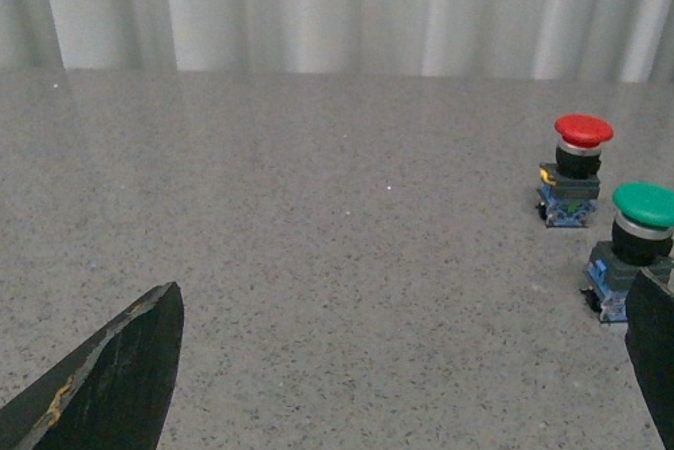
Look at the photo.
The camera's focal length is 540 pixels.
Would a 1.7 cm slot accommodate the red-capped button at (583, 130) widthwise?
No.
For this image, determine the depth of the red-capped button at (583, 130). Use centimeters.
Estimated at 35.5 cm.
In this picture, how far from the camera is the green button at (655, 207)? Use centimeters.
The green button at (655, 207) sits about 27.6 cm away.
